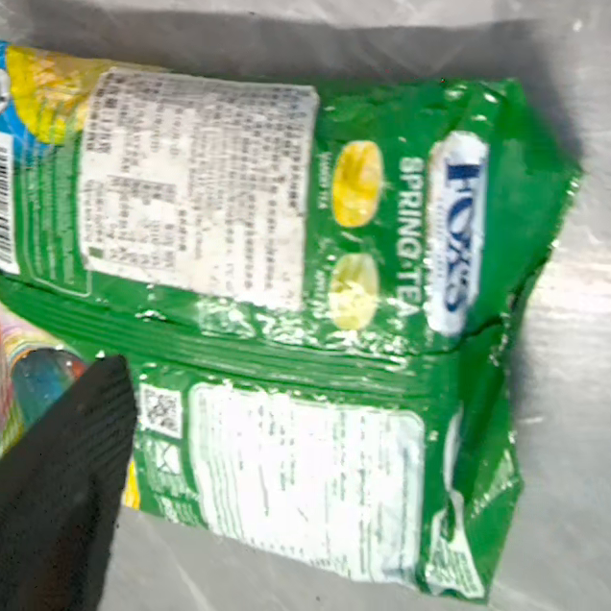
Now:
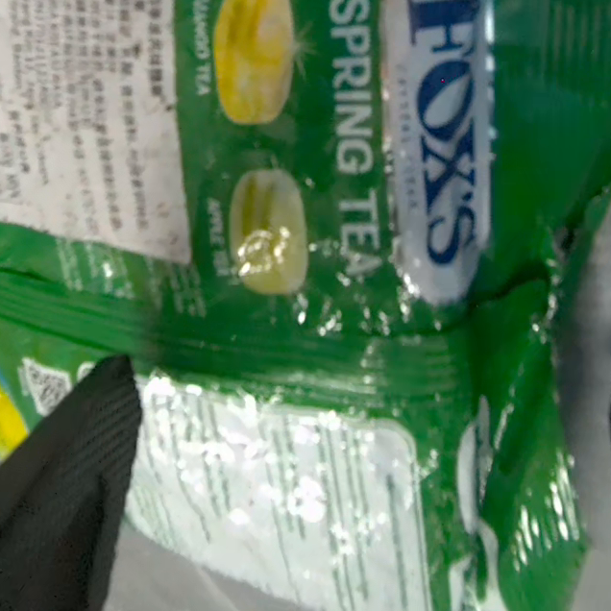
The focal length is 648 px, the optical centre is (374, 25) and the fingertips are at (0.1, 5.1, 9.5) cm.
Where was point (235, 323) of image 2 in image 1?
[321, 349]
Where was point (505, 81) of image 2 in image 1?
[490, 209]
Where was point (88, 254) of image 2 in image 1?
[221, 305]
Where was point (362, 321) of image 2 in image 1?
[403, 346]
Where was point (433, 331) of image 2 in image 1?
[442, 352]
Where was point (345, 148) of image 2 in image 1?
[403, 242]
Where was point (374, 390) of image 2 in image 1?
[404, 390]
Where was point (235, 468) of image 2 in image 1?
[303, 452]
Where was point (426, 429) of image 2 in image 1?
[430, 417]
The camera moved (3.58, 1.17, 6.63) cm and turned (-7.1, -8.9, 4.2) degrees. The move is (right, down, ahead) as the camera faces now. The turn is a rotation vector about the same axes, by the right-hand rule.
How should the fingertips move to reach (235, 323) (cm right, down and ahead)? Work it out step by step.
Same point in image 1: (321, 349)
Lens distortion: small
With the camera's turn undone = (321, 349) rotated by (7.1, 8.9, -4.2) degrees = (442, 254)
Disparity in x = 442 − 235 = 207 px
Pixels from centre = 442 − 374 = 68 px
Depth = (focal length × move right − pixels from centre × move ahead) / disparity = (648 × 3.58 − 68 × 6.63) / 207 = (2319.84 − 450.84) / 207 = 1869 / 207 = 9.0 cm
Right of the camera ≈ -1.9 cm
Down from the camera ≈ 3.9 cm
Offset = (right, down, depth) − fingertips = (-1.9, 3.9, 9.0) − (0.1, 5.1, 9.5) = (-2.0, -1.2, -0.5) cm
If I closed now, would that point be between the fingertips? maybe
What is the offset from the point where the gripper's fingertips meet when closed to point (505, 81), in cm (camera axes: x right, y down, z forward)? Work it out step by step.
Same point in image 1: (490, 209)
Lens distortion: small
With the camera's turn undone = (490, 209) rotated by (7.1, 8.9, -4.2) degrees = (604, 118)
Disparity in x = 604 − 505 = 99 px
Pixels from centre = 604 − 374 = 230 px
Depth = (focal length × move right − pixels from centre × move ahead) / disparity = (648 × 3.58 − 230 × 6.63) / 99 = (2319.84 − 1524.9) / 99 = 794.94 / 99 = 8.0 cm
Right of the camera = (x − centre x) × depth / focal length = (505 − 374) × 8.0 / 648 = 1.6 cm
Down from the camera = (y − centre y) × depth / focal length = (81 − 25) × 8.0 / 648 = 0.7 cm
Offset = (right, down, depth) − fingertips = (1.6, 0.7, 8.0) − (0.1, 5.1, 9.5) = (1.5, -4.4, -1.5) cm
If I closed now, would that point be between the fingertips? no
